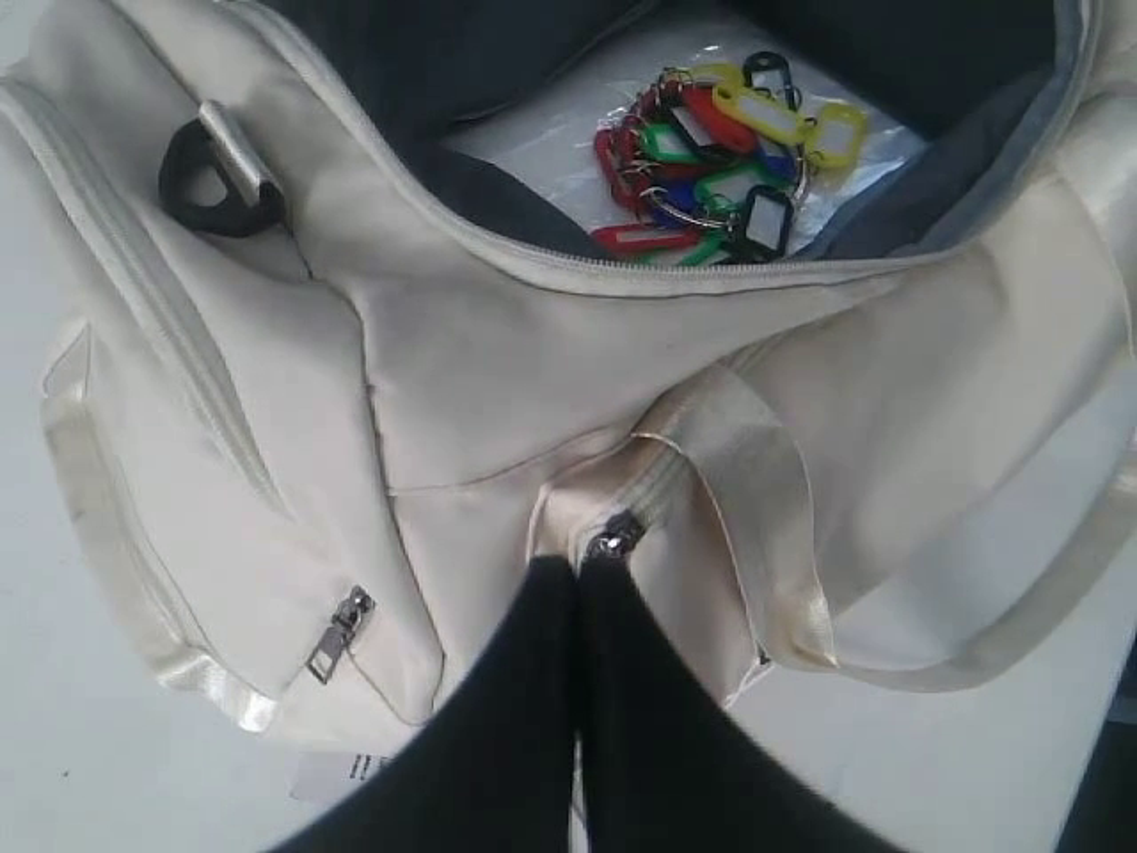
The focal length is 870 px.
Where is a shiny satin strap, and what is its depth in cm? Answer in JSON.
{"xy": [713, 418], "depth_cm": 25.2}
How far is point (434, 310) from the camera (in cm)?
22.7
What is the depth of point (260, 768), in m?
0.348
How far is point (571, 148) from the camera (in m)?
0.407
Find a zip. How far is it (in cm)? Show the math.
Pixel: (109, 226)
Endpoints: (128, 306), (174, 276)
Apparent size = √((174 - 128)² + (306 - 276)²) = 55 px
Real size ≈ 1.2 cm
Depth = focal length · real size / apparent size = 870 · 1.2 / 55 = 19.0 cm
